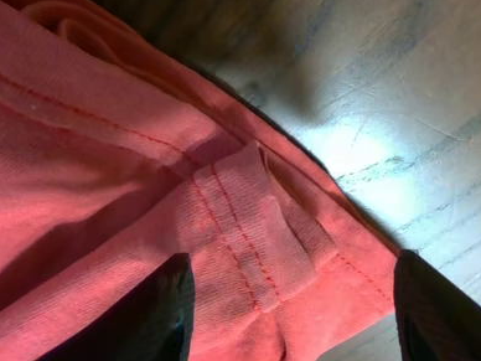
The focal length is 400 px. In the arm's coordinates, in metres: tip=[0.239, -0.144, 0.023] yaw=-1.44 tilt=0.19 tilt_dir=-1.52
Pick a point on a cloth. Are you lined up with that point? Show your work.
Cloth: pixel (89, 165)
Spot straight below the gripper: (276, 224)
Gap right in the image ≈ -0.049 m
Gap up in the image ≈ 0.021 m
Image right, in the arm's axes = (cos(yaw), sin(yaw)) = (cos(-1.44), sin(-1.44)) = (0.130, -0.991)
Image up, in the arm's axes = (-sin(yaw), cos(yaw)) = (0.991, 0.130)
Move = gap right * image right + gap up * image up = -0.049 * (0.130, -0.991) + 0.021 * (0.991, 0.130) = (0.014, 0.051) m
Target = tip + move = (0.239, -0.144) + (0.014, 0.051) = (0.253, -0.093) m
Length of the move = sqrt(0.014^2 + 0.051^2) = 0.053 m
Lined up (within 0.02 m)? 0.053 >= 0.02, so no
